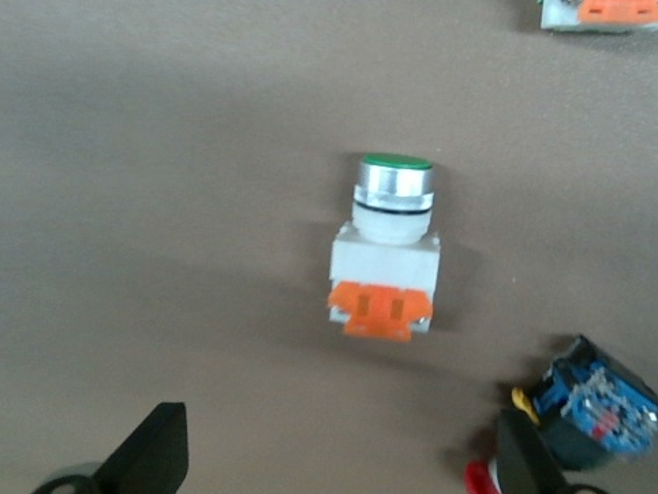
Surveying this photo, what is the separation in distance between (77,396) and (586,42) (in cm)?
25.9

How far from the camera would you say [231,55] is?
0.646ft

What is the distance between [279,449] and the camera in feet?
0.80

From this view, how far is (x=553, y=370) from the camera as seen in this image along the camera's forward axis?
202 millimetres

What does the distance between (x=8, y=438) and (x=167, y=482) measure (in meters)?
0.17

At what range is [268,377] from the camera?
0.23m

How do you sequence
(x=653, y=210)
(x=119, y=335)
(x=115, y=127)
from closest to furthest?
1. (x=653, y=210)
2. (x=115, y=127)
3. (x=119, y=335)

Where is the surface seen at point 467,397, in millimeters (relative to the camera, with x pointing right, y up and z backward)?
(58, -63, -219)

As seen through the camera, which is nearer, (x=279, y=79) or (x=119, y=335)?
(x=279, y=79)

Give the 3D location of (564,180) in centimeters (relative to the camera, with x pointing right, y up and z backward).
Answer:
(8.7, 2.4, -18.7)

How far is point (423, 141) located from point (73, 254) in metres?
0.15

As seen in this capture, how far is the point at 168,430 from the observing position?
142mm

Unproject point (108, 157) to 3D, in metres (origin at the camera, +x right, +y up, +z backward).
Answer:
(-0.087, 0.036, -0.217)

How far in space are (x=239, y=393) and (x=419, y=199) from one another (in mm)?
122

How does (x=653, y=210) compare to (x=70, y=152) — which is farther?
(x=70, y=152)

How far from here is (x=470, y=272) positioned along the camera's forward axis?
20.3cm

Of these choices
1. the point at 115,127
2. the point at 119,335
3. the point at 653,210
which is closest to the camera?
the point at 653,210

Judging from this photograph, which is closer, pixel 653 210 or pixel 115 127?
pixel 653 210

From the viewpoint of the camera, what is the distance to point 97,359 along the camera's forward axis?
245mm

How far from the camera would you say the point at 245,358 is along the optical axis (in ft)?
0.76

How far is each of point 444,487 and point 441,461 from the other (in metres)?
0.01

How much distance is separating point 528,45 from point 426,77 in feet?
0.12

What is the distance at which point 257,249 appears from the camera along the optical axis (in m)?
0.22
